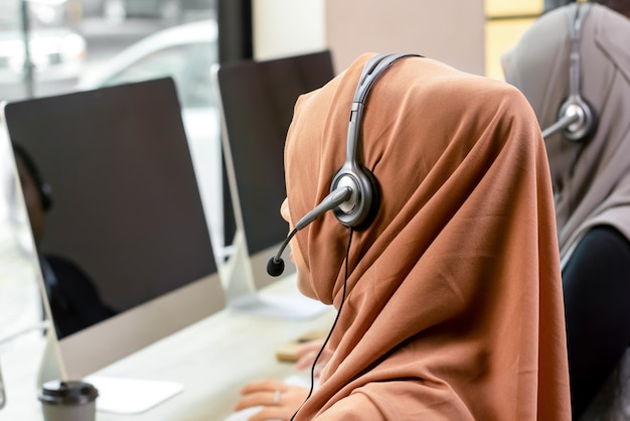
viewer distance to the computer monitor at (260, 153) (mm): 2545
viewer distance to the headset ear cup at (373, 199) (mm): 1700
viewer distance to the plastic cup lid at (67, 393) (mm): 2015
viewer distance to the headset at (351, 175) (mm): 1694
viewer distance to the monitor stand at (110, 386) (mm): 2225
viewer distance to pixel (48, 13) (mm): 3000
